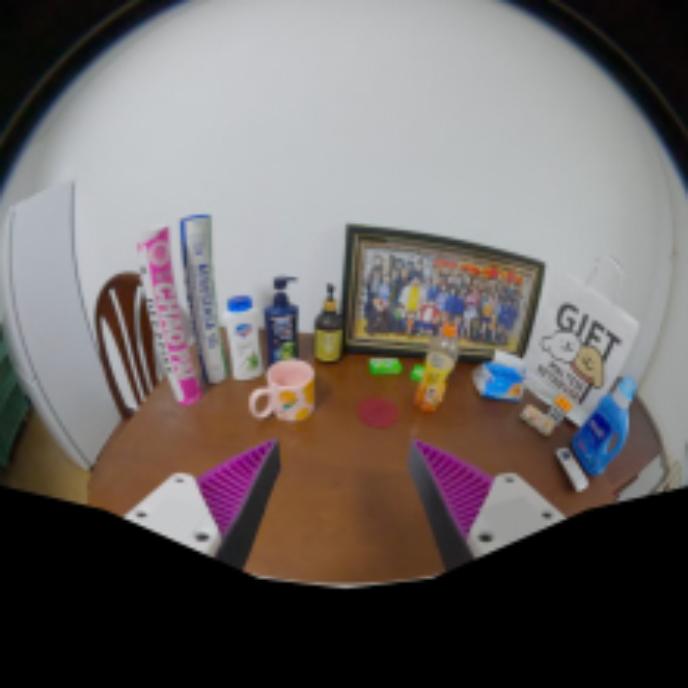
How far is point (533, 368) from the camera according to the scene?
25.83 inches

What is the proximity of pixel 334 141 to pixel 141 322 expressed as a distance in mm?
1060

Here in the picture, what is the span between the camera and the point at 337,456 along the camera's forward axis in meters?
0.486

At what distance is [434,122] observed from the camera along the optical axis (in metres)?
0.531

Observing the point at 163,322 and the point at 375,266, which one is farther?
the point at 375,266

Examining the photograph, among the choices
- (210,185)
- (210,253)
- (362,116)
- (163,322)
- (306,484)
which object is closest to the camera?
(306,484)

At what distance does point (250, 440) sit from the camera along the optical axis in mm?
497

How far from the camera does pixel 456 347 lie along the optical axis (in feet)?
1.710

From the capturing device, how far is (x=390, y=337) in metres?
0.784

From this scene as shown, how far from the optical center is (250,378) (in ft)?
2.159

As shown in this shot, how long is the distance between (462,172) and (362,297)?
477 mm

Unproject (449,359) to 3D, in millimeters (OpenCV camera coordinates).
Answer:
(215, 32, 525)

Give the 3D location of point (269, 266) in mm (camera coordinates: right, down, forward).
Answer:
(-229, -237, 786)

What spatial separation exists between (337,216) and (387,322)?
333 mm

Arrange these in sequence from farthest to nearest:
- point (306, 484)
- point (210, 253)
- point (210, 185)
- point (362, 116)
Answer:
point (210, 185), point (362, 116), point (210, 253), point (306, 484)

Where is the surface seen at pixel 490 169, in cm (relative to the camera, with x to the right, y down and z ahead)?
(42.7, -51.0, 58.2)

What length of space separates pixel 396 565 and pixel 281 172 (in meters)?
0.918

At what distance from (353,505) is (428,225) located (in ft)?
2.339

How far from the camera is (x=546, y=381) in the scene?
2.032 feet

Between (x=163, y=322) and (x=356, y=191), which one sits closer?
(x=163, y=322)

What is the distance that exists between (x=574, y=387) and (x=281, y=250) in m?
0.941

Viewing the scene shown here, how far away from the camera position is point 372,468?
462 millimetres

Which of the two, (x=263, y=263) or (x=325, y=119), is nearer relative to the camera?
(x=325, y=119)
